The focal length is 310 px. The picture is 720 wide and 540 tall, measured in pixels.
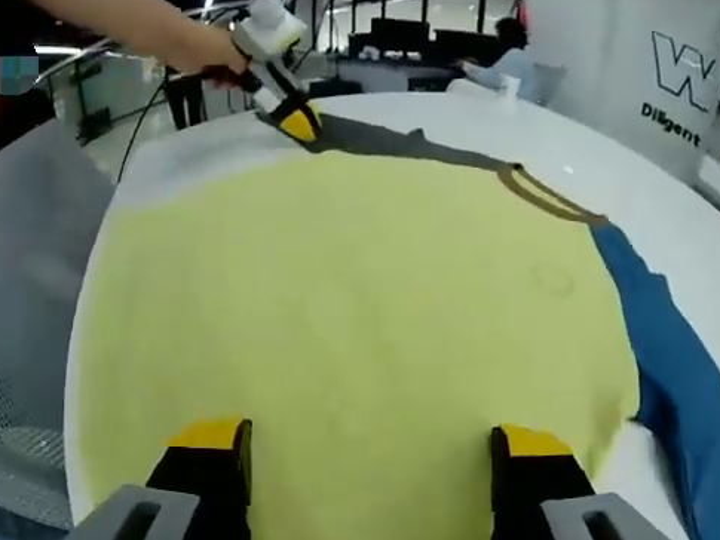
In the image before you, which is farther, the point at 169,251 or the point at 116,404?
the point at 169,251

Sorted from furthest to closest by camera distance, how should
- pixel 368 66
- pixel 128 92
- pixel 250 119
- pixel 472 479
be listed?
pixel 128 92
pixel 368 66
pixel 250 119
pixel 472 479

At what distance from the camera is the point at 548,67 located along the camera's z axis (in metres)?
1.510

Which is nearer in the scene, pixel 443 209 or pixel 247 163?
pixel 443 209

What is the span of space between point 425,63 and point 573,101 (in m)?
1.214

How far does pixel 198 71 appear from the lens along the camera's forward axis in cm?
30.9

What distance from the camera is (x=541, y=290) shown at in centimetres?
17.6

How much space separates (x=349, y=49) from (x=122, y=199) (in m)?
2.850

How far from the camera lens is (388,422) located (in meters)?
0.119

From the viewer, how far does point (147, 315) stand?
16.2 centimetres

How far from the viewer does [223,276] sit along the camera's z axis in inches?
7.41

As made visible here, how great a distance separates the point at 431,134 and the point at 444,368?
0.378m

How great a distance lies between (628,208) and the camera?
0.956 ft

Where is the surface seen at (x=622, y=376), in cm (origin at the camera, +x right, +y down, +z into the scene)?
(14.7, 5.7, 12.3)

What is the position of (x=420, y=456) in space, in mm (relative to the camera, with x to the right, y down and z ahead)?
(24, 73, 107)

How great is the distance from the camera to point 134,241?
225 mm

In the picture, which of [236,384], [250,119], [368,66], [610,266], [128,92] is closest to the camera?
[236,384]

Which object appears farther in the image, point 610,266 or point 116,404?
point 610,266

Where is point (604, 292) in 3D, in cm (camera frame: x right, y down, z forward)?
(17.1, 1.4, 17.1)

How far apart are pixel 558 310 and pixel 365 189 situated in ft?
0.609

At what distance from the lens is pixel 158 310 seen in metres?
0.165

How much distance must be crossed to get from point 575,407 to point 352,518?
0.370 feet

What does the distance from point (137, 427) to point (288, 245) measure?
14.9 centimetres
